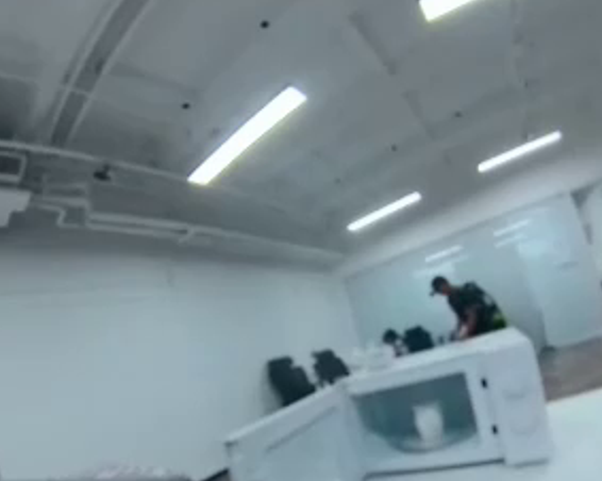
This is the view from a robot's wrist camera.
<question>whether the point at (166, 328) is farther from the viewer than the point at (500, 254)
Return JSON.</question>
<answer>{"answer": false}</answer>
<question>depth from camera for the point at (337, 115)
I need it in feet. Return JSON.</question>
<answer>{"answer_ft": 13.5}</answer>
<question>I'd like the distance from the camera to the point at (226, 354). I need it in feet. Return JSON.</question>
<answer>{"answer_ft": 12.5}</answer>
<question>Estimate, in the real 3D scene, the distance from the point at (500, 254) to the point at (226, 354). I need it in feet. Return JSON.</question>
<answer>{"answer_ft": 15.1}</answer>
